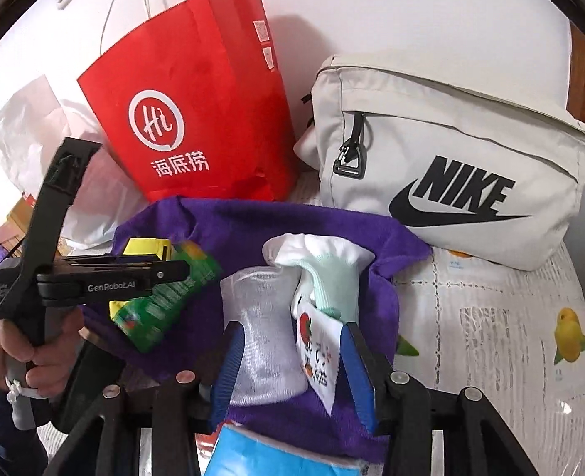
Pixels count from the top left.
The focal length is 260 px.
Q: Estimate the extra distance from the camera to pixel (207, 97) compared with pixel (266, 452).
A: 0.11 m
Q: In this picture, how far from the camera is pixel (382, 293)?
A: 0.19 m
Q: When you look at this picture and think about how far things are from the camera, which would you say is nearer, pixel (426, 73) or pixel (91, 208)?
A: pixel (426, 73)
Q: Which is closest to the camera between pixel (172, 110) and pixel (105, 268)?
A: pixel (105, 268)
